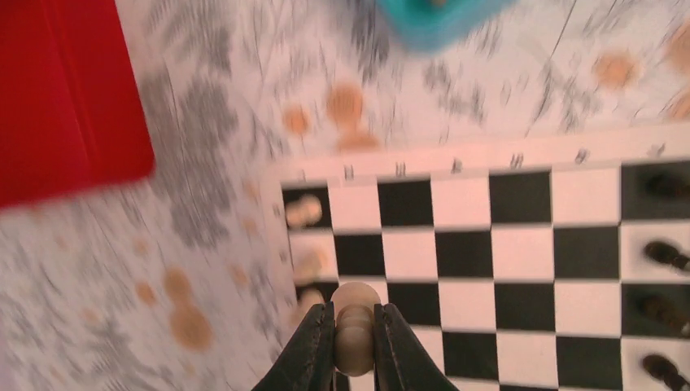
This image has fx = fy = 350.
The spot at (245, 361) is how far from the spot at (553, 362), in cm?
24.1 cm
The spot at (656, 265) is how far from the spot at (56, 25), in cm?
41.6 cm
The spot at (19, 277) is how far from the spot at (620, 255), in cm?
53.9 cm
